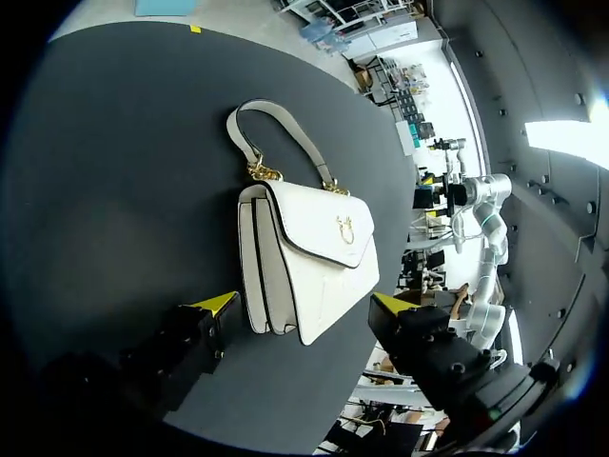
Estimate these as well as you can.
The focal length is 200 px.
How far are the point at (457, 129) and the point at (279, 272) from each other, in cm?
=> Approximately 549.4 centimetres.
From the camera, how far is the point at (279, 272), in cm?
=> Approximately 14.1 centimetres.
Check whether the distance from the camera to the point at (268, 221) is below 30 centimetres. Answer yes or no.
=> Yes.
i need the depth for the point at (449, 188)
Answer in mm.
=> Approximately 521 millimetres.
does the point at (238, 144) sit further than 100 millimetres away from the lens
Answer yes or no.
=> Yes.
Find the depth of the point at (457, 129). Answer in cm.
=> Approximately 340.8 centimetres.
